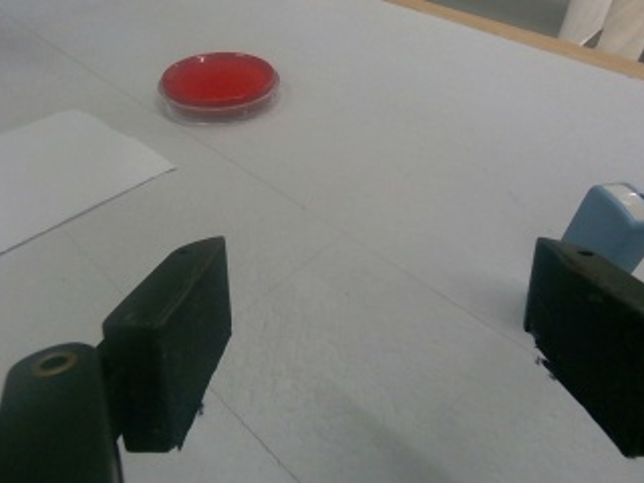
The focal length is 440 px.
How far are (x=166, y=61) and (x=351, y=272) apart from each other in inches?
10.15

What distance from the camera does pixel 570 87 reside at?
32.5 centimetres

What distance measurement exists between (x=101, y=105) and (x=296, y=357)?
235mm

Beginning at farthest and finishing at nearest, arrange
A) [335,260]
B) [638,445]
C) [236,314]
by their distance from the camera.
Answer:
1. [335,260]
2. [236,314]
3. [638,445]

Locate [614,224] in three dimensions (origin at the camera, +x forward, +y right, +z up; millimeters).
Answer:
(135, 93, 5)

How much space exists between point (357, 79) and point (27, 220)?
233 mm

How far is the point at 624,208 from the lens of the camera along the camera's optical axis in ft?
0.438

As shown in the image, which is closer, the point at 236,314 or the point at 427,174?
the point at 236,314

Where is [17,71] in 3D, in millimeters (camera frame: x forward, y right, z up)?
(333, -228, 127)

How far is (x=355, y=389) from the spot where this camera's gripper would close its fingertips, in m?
0.061

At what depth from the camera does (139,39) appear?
379 mm

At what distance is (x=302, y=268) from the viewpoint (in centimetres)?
19.4

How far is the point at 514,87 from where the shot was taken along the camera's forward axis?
324 millimetres

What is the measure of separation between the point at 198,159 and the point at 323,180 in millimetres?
74

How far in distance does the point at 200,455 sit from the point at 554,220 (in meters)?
0.194

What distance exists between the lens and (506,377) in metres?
0.158

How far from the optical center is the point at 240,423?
0.479 feet

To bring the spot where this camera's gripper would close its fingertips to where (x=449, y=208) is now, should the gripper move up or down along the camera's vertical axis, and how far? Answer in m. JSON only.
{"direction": "up", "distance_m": 0.026}

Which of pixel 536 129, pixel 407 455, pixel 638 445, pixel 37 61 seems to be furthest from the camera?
pixel 37 61

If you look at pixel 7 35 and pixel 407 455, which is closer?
pixel 407 455

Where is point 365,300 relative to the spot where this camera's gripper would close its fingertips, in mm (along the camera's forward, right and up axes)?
(70, 5, -16)

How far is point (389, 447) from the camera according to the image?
0.459 feet

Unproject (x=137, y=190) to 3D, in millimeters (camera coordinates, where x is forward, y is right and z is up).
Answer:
(234, -97, 27)

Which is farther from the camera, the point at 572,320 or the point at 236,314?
the point at 236,314

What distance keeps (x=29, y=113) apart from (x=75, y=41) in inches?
4.78

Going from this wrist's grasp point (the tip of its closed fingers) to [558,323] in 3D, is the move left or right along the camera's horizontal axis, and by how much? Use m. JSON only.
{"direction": "right", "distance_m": 0.033}

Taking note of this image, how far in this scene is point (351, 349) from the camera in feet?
0.543
